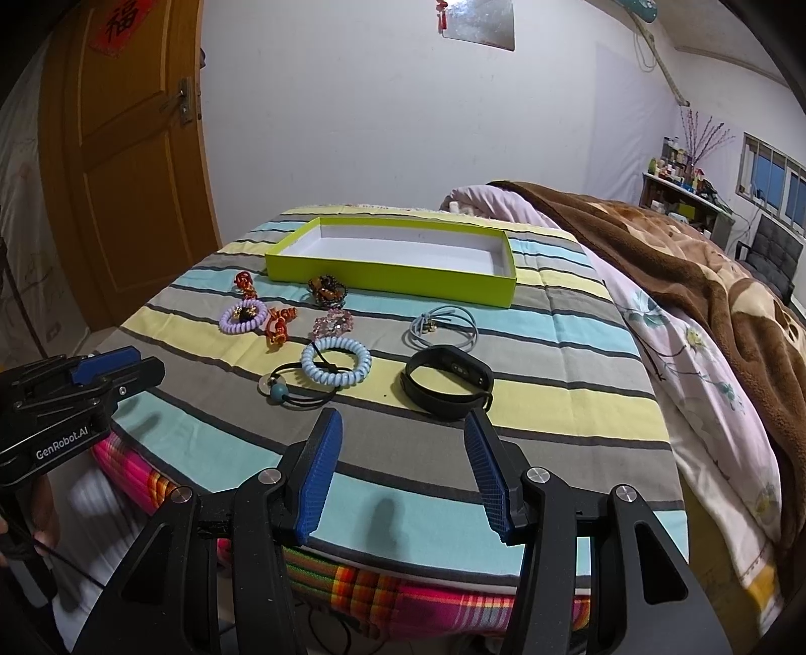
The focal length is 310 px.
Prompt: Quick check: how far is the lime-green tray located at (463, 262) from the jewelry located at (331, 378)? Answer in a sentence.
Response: Measured point to point, the lime-green tray located at (463, 262) and the jewelry located at (331, 378) are 9.6 in apart.

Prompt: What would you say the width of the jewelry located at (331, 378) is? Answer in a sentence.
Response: The estimated width of the jewelry located at (331, 378) is 2.1 in.

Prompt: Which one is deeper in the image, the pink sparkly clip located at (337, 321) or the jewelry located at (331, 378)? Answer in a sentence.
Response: Of the jewelry located at (331, 378) and the pink sparkly clip located at (337, 321), the one with the larger depth is the pink sparkly clip.

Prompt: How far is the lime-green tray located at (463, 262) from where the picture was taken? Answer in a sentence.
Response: Along the camera's viewing axis, the lime-green tray located at (463, 262) is 14.9 in out.

